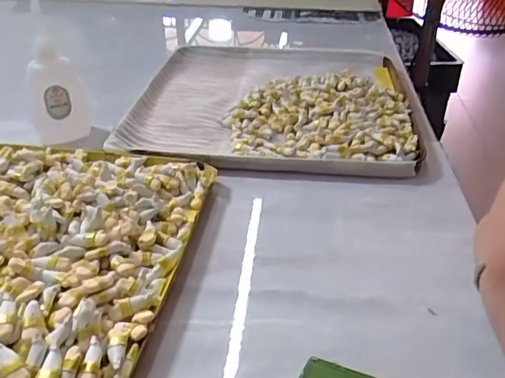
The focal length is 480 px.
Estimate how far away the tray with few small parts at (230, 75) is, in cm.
44.9
